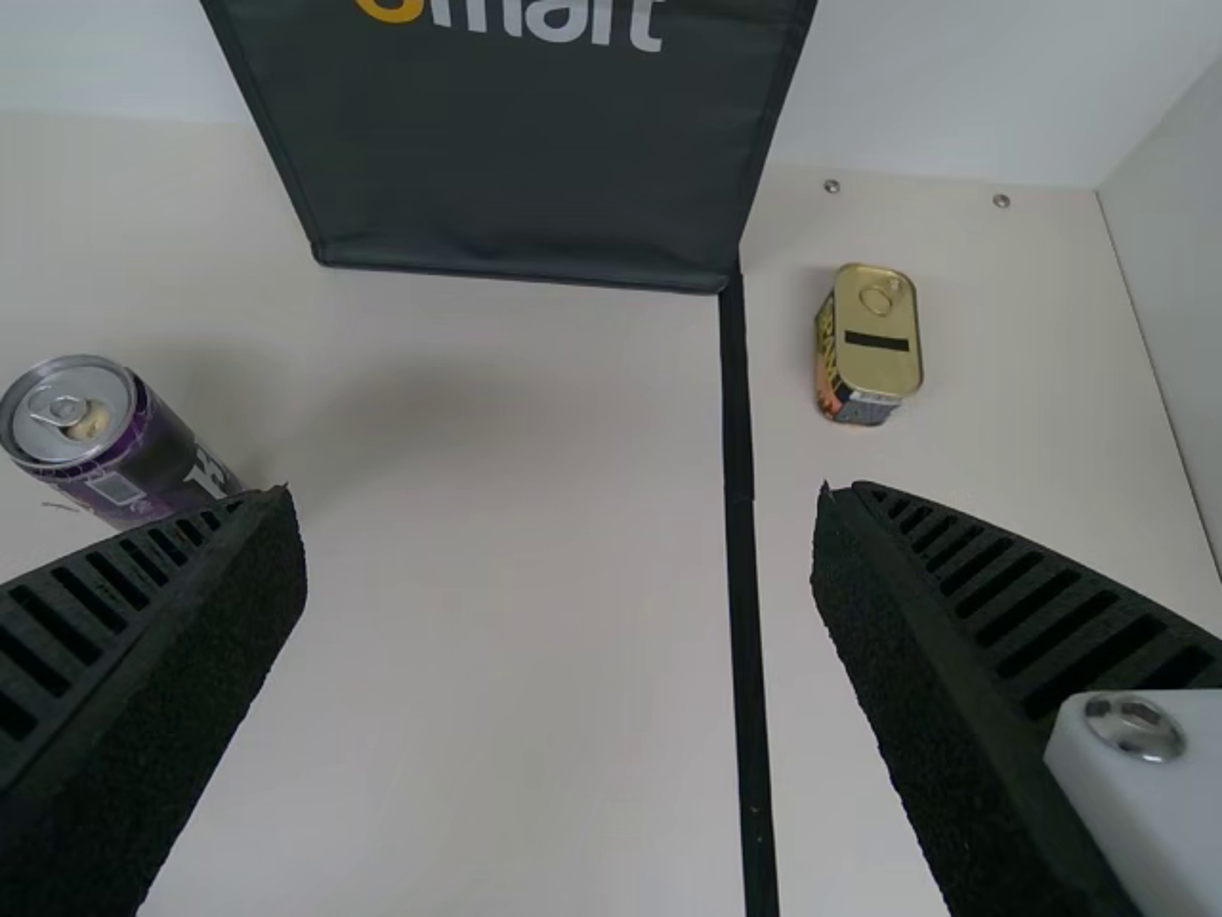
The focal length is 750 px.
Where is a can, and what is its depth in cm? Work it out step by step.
Pixel: (117, 455)
Opposite edges: (69, 496), (163, 401)
Size in pixels = sqrt((163 - 69)**2 + (496 - 401)**2) = 134 px
Real size ~ 5.3 cm
Depth = focal length * real size / size in pixels = 750 * 5.3 / 134 = 29.7 cm
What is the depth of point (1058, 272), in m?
0.578
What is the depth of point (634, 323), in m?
0.527
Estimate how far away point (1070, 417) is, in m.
0.520
